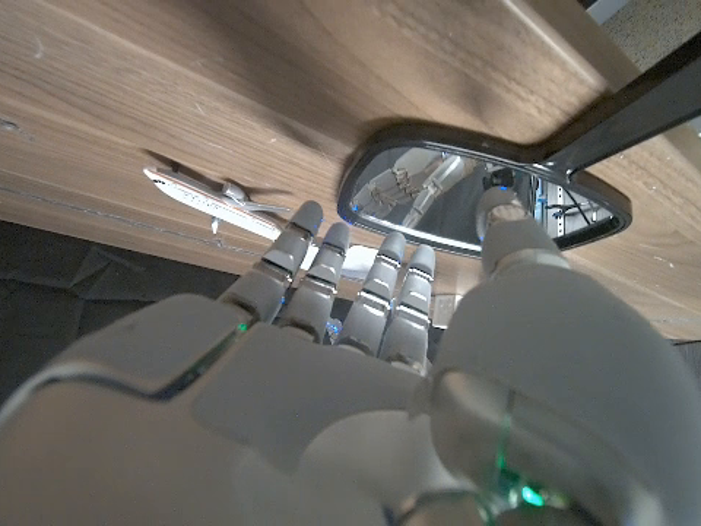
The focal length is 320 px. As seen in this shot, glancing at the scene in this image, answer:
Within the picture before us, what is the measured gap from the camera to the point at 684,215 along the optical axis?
19.8 centimetres

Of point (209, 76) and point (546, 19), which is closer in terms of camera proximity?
point (546, 19)

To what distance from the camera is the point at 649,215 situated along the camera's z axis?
0.676 feet

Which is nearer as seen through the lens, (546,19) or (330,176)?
(546,19)

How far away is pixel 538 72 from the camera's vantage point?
0.404 feet

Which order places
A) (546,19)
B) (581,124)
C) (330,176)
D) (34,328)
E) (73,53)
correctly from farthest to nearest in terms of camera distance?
(34,328)
(330,176)
(73,53)
(581,124)
(546,19)

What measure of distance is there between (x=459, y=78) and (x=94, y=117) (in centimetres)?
22.3

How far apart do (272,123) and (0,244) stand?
68.2 centimetres

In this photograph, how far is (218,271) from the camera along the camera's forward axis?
0.724 m

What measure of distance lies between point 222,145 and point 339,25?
0.415 ft

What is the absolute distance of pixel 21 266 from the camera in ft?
1.984

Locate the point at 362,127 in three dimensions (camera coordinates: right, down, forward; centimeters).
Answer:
(0.7, -6.7, 17.6)

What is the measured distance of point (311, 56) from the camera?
139 millimetres

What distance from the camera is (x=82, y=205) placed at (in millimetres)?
415

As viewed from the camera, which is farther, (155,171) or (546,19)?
(155,171)

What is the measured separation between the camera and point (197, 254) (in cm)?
58.1

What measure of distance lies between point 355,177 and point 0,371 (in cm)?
71.7

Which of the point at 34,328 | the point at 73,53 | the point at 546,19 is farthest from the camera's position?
the point at 34,328

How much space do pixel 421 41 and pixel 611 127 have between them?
0.296ft

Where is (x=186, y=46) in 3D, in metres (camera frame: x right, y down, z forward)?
(-0.070, -0.086, 0.149)

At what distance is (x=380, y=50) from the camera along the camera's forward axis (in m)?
0.130

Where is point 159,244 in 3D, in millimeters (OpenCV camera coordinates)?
(-313, -27, 566)

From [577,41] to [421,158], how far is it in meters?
0.085
